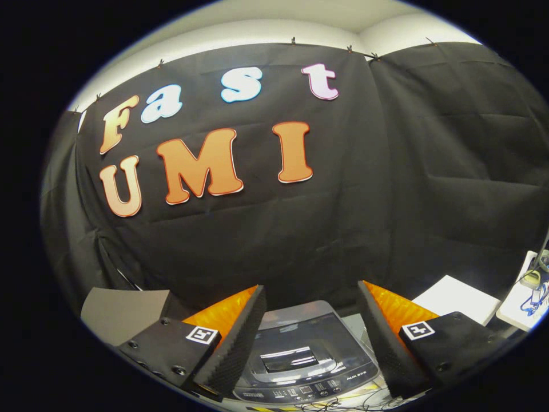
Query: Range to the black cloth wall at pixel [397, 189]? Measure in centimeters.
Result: Approx. 81.1 centimetres.
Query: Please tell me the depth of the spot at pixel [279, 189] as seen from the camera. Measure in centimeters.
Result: Approx. 80.4 centimetres.
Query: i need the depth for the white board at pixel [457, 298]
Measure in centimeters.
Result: Approx. 28.8 centimetres.
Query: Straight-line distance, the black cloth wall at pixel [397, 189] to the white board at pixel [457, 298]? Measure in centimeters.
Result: Approx. 68.9 centimetres.
